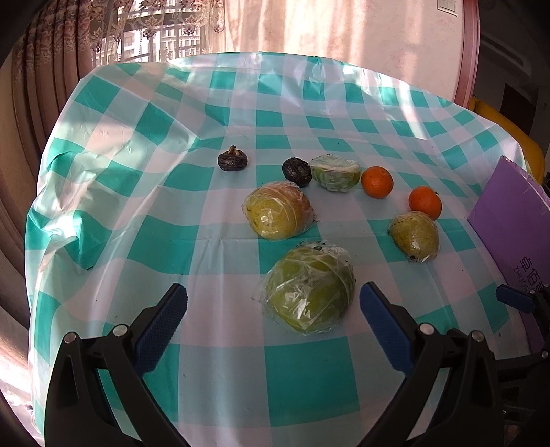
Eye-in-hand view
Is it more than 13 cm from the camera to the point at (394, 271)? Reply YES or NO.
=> YES
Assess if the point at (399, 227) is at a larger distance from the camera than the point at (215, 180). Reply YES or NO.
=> NO
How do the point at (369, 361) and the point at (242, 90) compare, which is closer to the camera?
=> point at (369, 361)
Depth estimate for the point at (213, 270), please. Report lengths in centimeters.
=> 16.1
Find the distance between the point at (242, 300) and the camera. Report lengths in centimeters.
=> 14.4
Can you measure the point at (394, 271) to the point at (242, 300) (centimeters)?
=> 13.3
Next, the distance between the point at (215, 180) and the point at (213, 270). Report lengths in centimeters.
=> 13.3
